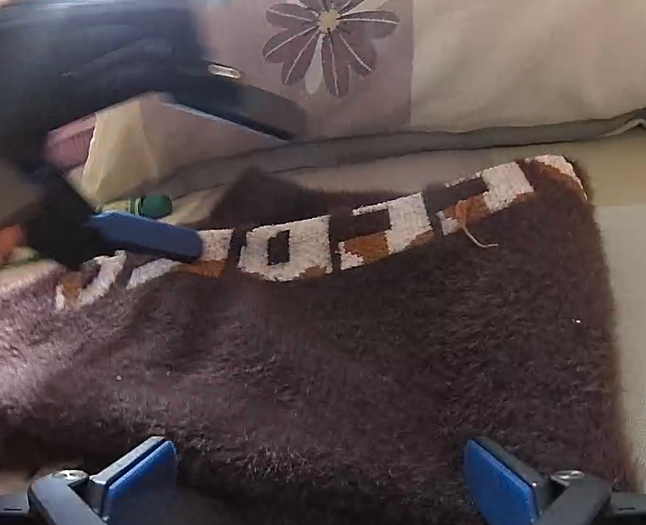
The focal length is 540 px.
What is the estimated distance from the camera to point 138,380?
0.21 m

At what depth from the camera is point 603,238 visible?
10.19 inches

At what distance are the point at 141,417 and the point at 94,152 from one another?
39.8cm

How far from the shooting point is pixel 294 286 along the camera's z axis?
0.818 feet

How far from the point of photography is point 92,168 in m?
0.51

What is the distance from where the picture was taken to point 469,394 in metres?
0.18

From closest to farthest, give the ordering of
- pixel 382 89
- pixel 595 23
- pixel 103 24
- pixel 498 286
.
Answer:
pixel 103 24 < pixel 498 286 < pixel 595 23 < pixel 382 89

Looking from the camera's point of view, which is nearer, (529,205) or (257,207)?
(529,205)

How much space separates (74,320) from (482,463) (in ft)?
0.79

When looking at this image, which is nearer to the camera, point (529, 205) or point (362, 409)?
point (362, 409)

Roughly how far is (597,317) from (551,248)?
0.141ft

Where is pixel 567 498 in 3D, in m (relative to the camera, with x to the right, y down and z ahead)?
(0.043, 0.040, 0.082)

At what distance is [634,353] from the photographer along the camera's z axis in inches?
7.46

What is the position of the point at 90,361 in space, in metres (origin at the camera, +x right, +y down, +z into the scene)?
(-0.108, 0.044, 0.233)

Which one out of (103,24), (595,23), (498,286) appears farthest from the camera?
(595,23)

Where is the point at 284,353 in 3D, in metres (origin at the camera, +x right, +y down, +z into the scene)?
(-0.015, 0.036, 0.211)

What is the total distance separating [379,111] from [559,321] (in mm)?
237

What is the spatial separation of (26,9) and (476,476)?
0.670 feet

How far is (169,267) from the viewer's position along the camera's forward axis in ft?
0.95

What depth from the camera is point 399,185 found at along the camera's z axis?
1.205 ft

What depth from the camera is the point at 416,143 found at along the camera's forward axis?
391 mm

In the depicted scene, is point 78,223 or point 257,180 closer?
point 78,223

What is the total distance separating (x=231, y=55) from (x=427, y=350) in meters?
0.31
